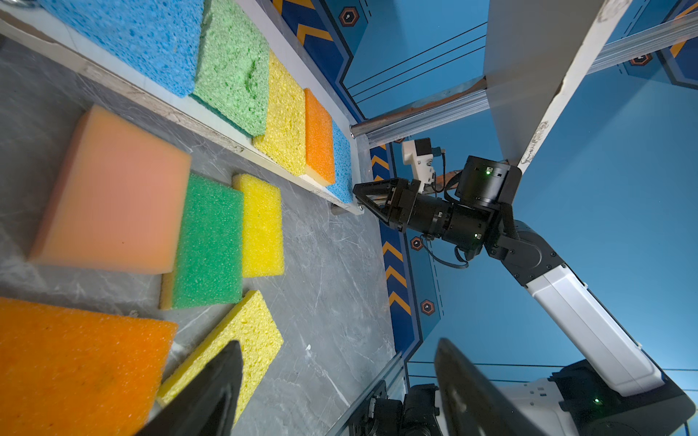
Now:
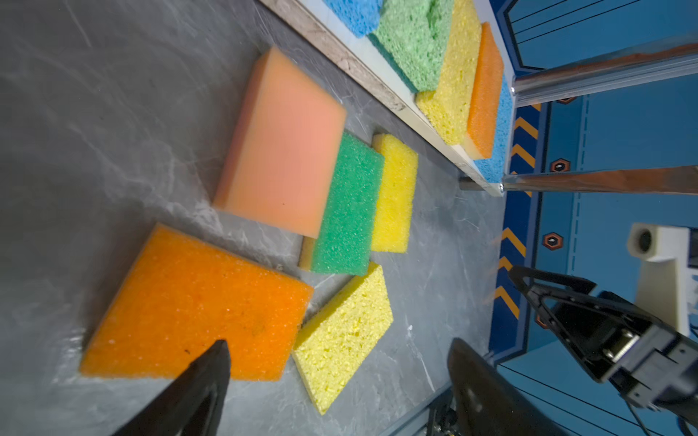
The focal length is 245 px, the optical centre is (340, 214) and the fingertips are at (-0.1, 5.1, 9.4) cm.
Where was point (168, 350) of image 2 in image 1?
out of view
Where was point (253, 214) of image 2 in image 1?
[84, 260]
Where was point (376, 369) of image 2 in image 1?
[277, 399]
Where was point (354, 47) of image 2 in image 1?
[178, 104]
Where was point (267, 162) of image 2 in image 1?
[97, 205]
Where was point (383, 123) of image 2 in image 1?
[241, 166]
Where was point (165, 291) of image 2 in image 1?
out of view
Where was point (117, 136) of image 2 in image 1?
out of view
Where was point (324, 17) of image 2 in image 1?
[140, 82]
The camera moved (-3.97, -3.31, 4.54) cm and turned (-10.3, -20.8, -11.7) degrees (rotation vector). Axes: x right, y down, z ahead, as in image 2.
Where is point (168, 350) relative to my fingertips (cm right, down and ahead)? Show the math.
Match in image 1: out of view, so can't triangulate
Estimated depth ≈ 13.1 cm
Right of the camera ≈ -9.2 cm
Down from the camera ≈ 6.8 cm
From the fingertips = (right, down, depth) − fingertips = (-9.2, 6.8, 13.1) − (-0.1, 5.1, 9.4) = (-9.1, 1.7, 3.7) cm
If I closed now, would that point be between the fingertips? no
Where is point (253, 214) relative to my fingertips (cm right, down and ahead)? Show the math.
Match in image 1: (84, 260)
Lens distortion: small, but non-square pixels can throw off triangulation
Estimated depth ≈ 14.9 cm
Right of the camera = (x − centre x) × depth / focal length = (253 − 340) × 14.9 / 245 = -5.3 cm
Down from the camera = (y − centre y) × depth / focal length = (214 − 214) × 14.9 / 245 = 0.0 cm
From the fingertips = (right, down, depth) − fingertips = (-5.3, 0.0, 14.9) − (-0.1, 5.1, 9.4) = (-5.2, -5.1, 5.5) cm
If I closed now, would that point be between the fingertips? no
